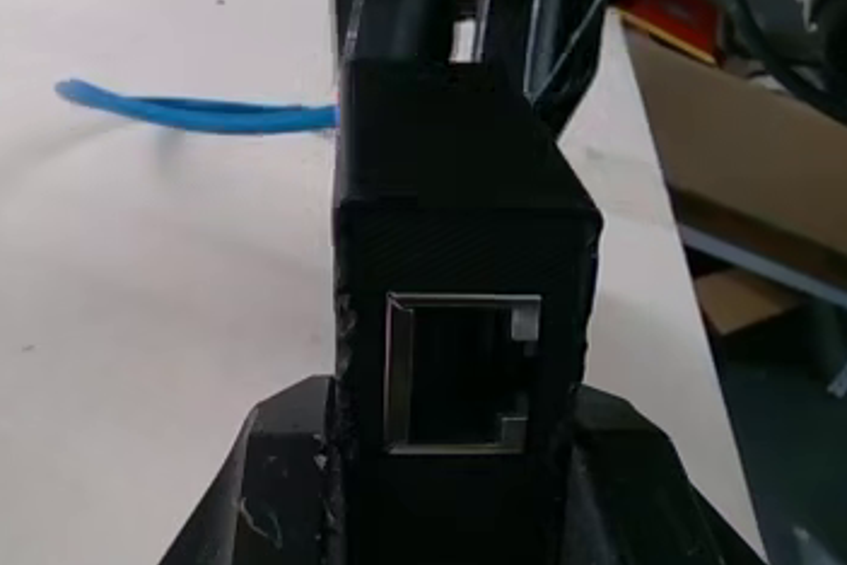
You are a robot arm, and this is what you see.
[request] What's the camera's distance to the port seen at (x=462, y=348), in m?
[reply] Approx. 0.076 m.
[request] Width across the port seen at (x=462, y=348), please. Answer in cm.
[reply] Approx. 1.2 cm.
